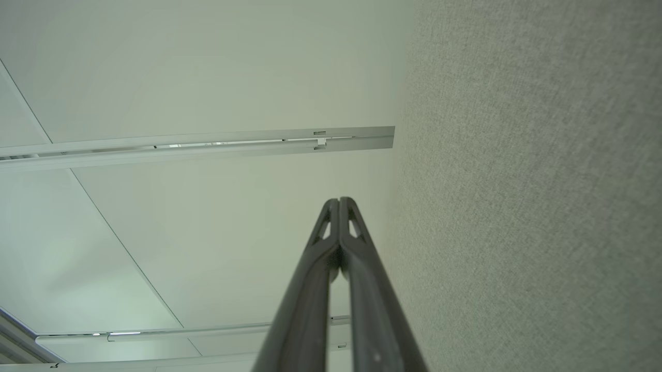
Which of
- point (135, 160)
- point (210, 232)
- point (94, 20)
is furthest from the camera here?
point (210, 232)

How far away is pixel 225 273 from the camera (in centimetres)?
84.9

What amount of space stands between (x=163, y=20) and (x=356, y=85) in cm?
39.3

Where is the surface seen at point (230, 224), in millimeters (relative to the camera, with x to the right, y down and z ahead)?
(-289, 109, 731)

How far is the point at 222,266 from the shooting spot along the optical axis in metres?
0.837

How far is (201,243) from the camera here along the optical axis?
771 millimetres

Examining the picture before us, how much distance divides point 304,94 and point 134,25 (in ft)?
1.125

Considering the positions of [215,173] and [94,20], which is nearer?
[94,20]

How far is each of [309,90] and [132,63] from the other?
0.354m

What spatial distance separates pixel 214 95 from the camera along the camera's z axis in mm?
535

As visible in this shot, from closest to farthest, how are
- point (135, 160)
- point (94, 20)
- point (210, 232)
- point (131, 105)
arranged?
point (94, 20) < point (131, 105) < point (135, 160) < point (210, 232)

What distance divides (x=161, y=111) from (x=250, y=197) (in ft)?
0.939

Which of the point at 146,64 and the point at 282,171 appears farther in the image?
the point at 282,171

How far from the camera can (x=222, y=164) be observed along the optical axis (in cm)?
64.2

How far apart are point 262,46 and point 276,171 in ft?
0.949

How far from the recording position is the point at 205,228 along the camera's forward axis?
736 millimetres

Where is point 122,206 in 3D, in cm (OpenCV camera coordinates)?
(-57.2, 5.4, 68.6)

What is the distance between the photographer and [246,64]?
0.507 m

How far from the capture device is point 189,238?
0.762 metres

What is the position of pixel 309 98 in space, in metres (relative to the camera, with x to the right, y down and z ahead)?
(-0.047, -0.194, 0.560)

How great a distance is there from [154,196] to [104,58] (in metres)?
0.340

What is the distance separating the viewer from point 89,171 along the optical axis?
621mm

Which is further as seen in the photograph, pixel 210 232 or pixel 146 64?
pixel 210 232
